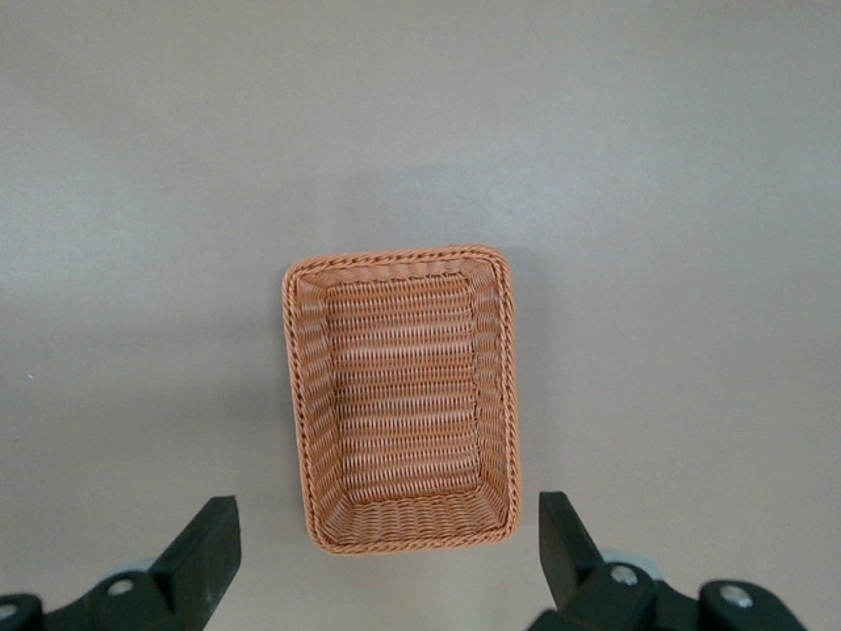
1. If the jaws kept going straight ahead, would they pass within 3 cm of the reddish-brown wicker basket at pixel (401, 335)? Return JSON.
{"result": true}
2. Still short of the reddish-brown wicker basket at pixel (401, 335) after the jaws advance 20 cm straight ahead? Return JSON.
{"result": true}
